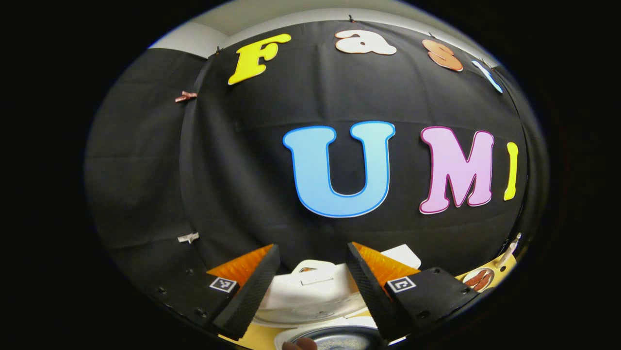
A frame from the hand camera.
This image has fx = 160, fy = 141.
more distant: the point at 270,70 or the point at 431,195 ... the point at 270,70
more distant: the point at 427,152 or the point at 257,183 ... the point at 257,183
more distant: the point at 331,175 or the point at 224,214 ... the point at 224,214
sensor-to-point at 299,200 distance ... 45.1 cm
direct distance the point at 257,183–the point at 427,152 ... 52.7 cm
